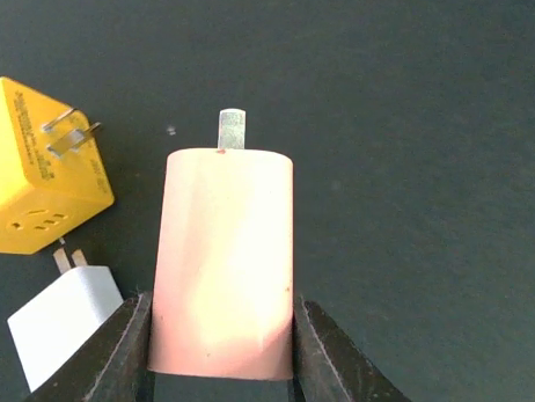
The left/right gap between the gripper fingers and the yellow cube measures 8.6 cm to the left.
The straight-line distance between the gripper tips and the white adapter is 12.6 cm.
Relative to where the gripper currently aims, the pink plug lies 0.0 cm to the right and 2.1 cm up.
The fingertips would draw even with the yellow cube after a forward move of 9.5 cm.
